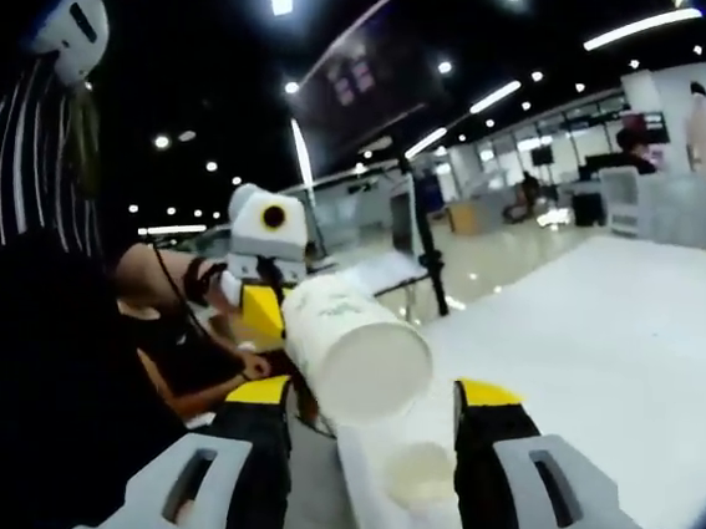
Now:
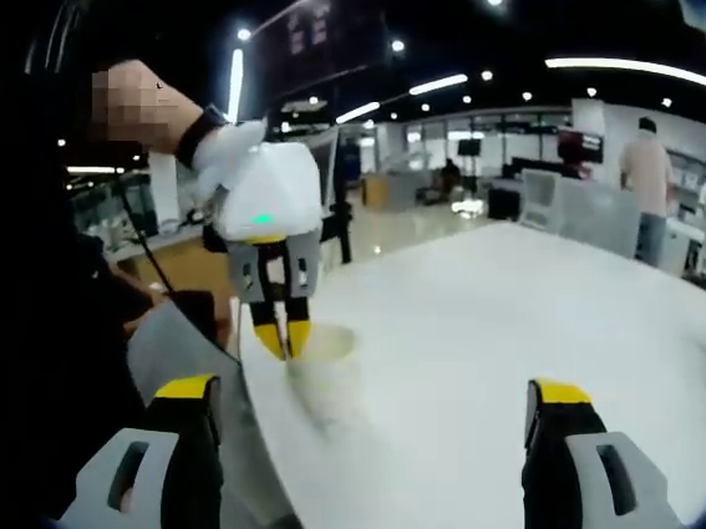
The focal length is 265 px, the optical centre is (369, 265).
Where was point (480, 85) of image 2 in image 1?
[533, 87]
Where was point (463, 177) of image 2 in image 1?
[543, 187]
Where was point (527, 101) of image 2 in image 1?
[581, 92]
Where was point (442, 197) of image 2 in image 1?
[528, 212]
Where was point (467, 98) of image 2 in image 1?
[526, 105]
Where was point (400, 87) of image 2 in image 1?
[460, 108]
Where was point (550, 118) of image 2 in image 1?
[608, 104]
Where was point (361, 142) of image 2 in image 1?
[438, 170]
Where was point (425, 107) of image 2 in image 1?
[489, 123]
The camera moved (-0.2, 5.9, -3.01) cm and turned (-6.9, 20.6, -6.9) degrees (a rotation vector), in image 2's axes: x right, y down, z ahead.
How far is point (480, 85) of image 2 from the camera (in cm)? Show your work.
In image 1: (533, 87)
Lens distortion: too large to triangulate
Depth ≈ 442.3 cm
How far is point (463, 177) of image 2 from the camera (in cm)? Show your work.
In image 1: (543, 187)
Lens distortion: too large to triangulate
Depth ≈ 560.9 cm
